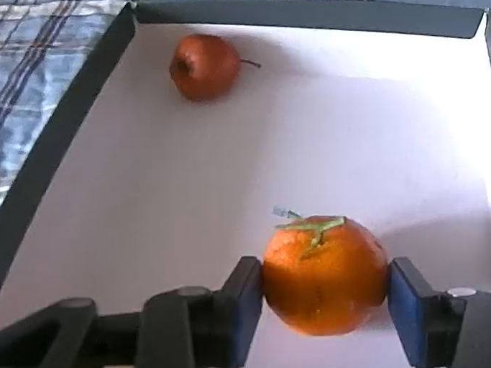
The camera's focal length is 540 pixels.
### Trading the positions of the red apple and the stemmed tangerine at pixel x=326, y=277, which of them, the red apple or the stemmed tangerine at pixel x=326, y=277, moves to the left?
the stemmed tangerine

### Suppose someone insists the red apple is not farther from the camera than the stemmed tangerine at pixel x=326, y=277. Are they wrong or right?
wrong

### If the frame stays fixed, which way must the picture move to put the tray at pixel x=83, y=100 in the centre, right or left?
right

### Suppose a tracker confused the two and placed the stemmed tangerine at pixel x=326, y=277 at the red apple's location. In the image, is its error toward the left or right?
left

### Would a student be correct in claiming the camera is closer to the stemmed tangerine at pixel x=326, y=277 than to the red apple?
yes

